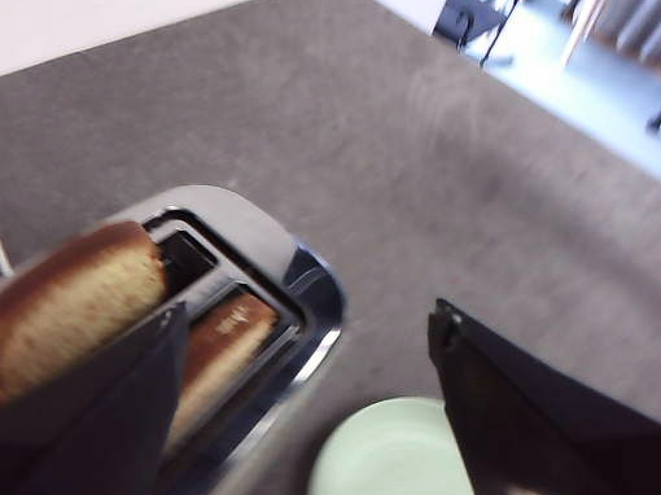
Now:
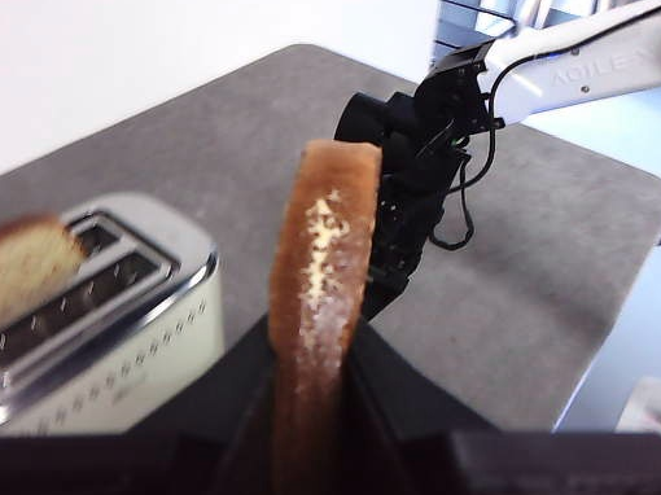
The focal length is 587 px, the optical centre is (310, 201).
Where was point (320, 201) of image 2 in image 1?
moved
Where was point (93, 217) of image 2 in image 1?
[174, 219]
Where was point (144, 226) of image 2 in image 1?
[245, 242]
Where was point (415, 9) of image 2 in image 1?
out of view
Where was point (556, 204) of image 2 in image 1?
[616, 229]
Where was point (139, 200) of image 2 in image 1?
[230, 197]
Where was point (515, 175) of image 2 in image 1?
[572, 188]
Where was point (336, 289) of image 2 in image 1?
moved
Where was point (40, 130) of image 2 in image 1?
[28, 35]
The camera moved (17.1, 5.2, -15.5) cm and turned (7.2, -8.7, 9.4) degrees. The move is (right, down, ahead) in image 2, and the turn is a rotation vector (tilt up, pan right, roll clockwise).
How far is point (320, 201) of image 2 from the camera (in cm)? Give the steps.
In image 1: it moved, so can't triangulate
Estimated depth ≈ 10.2 cm
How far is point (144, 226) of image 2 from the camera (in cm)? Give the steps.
In image 1: (245, 242)
Lens distortion: small
Corrected for the turn = (245, 242) rotated by (-7.2, 8.7, -9.4) degrees = (348, 320)
Parallax in x = 348 - 144 = 204 px
Pixels from centre = 348 - 310 = 38 px
Depth = (focal length * move right - pixels from centre * move ahead) / parallax = (587 * 17.1 - 38 * (-15.5)) / 204 = (10037.7 - (-589)) / 204 = 10626.7 / 204 = 52.1 cm
